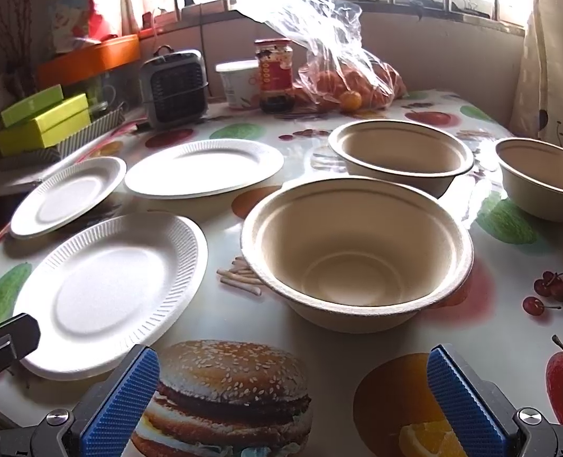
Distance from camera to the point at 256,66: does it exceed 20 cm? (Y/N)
Y
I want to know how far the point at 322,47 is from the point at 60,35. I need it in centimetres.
It's about 69.4 cm.
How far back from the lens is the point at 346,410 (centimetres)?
Around 13.6 cm.
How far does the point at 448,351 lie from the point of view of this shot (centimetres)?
Maybe 9.1 cm.
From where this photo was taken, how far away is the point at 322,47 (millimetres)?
Approximately 537 mm.
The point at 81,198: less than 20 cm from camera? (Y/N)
N
